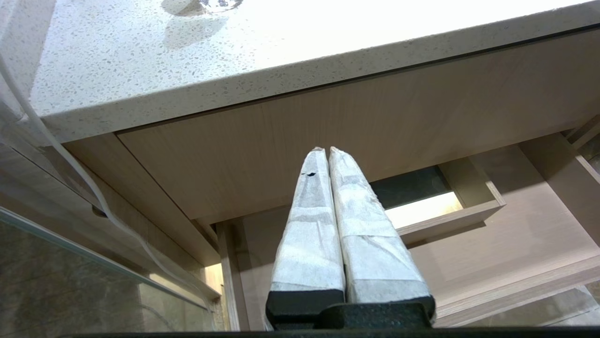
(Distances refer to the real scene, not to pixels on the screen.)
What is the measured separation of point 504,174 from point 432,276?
40.7cm

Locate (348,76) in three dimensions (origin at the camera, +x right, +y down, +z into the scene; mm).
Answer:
(59, -116, 368)

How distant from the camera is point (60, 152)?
0.317 metres

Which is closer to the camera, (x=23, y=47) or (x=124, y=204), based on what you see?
(x=23, y=47)

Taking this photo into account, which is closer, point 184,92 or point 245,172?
point 184,92

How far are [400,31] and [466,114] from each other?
28.3cm

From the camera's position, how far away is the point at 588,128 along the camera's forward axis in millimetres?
792

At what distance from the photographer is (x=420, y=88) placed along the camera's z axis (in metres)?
0.450

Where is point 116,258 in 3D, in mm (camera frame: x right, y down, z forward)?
(-301, 142, 502)

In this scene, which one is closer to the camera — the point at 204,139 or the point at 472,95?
the point at 204,139

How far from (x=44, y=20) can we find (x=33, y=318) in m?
1.092

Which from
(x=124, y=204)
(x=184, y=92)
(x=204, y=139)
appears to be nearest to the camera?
(x=184, y=92)

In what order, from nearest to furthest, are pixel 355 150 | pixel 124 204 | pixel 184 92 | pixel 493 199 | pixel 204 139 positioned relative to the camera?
pixel 184 92
pixel 204 139
pixel 124 204
pixel 355 150
pixel 493 199

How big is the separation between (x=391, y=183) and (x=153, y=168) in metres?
0.731

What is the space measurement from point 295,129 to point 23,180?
32.5 cm

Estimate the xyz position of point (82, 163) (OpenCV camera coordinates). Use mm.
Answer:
(-284, -12, 398)

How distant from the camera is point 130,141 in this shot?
387 mm

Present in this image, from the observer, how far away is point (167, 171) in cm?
46.0

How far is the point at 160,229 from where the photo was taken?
614mm

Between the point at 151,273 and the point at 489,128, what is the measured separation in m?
0.764

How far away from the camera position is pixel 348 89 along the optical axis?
16.04 inches

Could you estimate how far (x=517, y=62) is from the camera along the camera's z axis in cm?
45.8

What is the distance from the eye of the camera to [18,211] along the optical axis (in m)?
0.337
